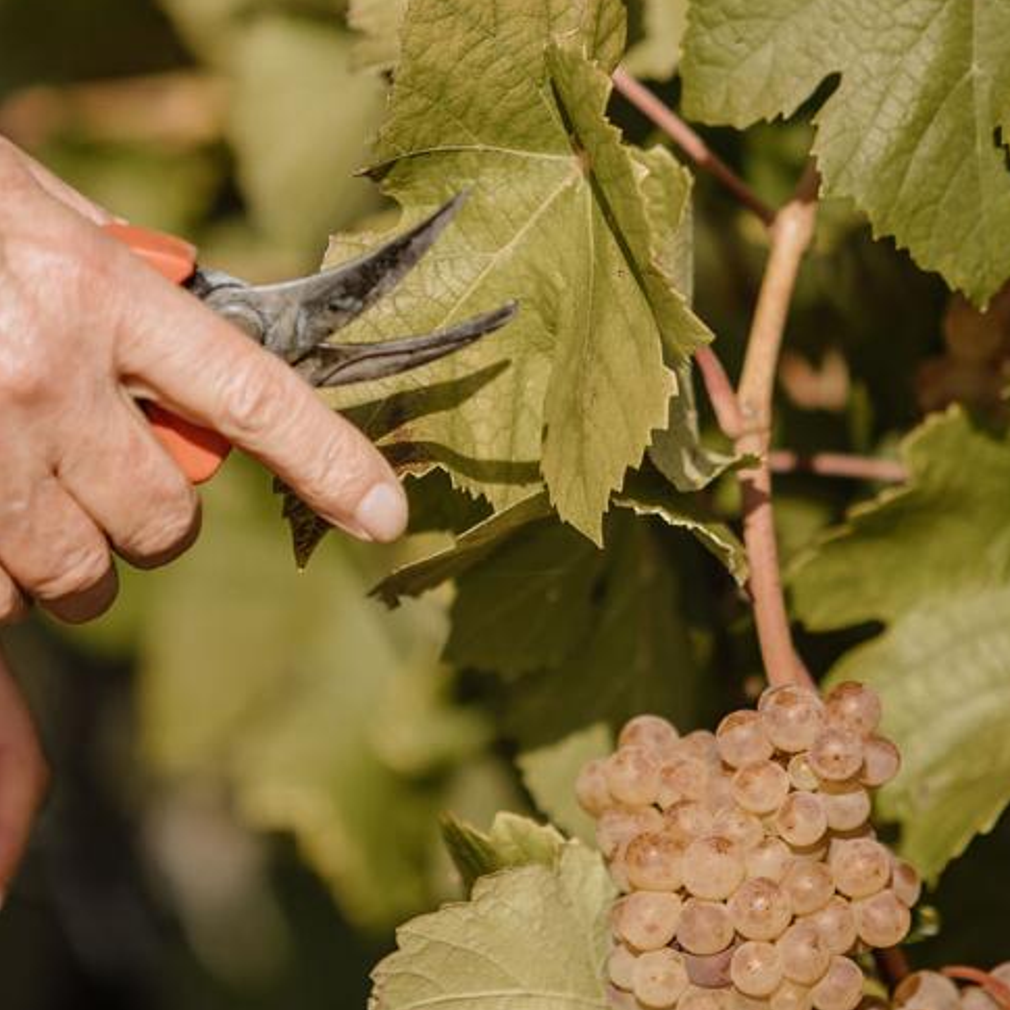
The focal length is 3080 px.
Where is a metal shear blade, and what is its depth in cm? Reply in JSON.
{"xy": [342, 305], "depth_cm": 65.5}
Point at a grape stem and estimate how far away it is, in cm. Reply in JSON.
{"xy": [763, 430], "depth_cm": 67.4}
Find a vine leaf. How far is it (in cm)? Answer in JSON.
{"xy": [527, 230], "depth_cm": 67.0}
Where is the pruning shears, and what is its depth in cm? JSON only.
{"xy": [192, 444], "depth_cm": 65.6}
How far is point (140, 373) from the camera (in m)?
0.629
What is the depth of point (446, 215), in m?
0.655
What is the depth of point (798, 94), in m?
0.667
